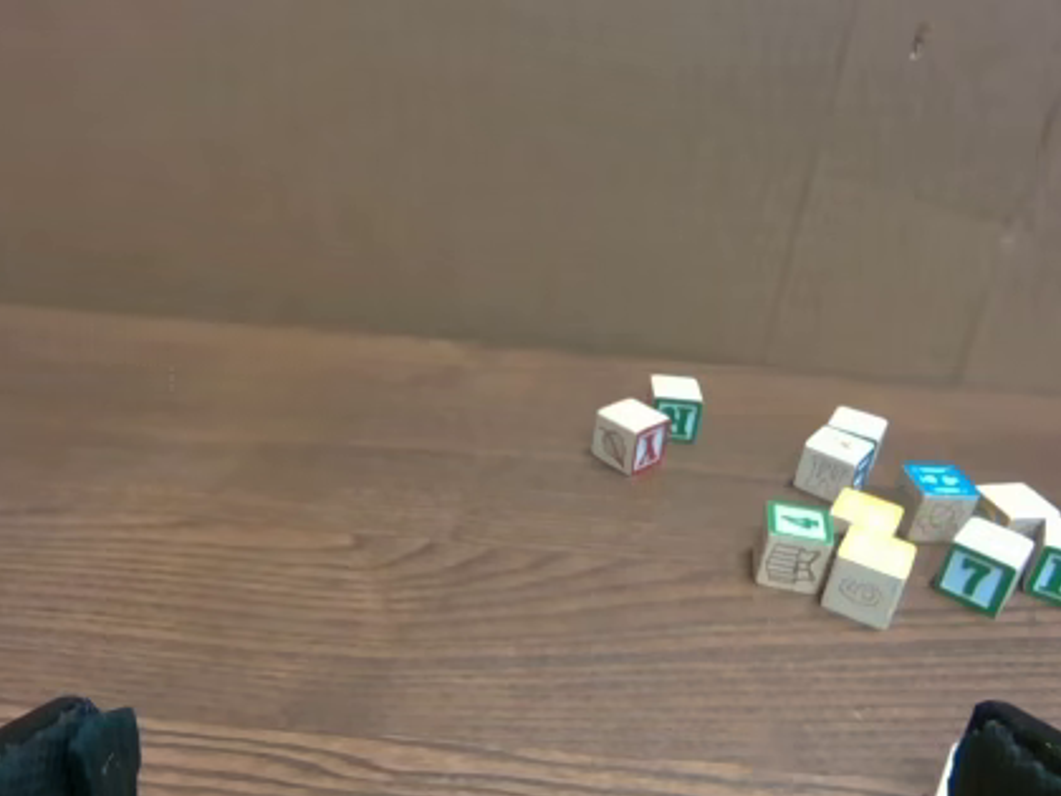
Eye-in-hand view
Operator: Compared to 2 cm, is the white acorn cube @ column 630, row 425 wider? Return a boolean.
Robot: True
